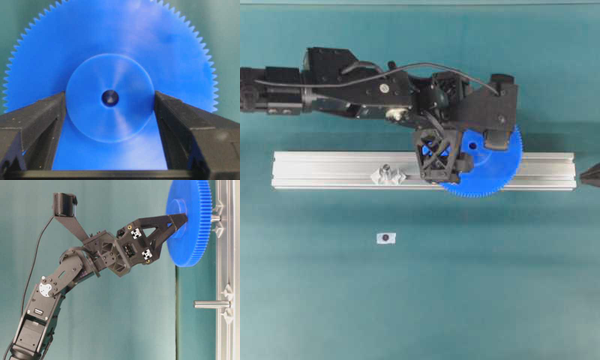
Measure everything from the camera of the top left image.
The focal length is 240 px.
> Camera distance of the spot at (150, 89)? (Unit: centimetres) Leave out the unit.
16.7
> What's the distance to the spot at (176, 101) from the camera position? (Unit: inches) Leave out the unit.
5.4
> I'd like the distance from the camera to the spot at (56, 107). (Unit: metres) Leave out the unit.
0.144
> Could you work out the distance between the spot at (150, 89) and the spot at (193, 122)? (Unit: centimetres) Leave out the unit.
6.6
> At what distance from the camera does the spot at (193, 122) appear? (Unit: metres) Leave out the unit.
0.103
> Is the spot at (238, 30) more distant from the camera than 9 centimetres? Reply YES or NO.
YES
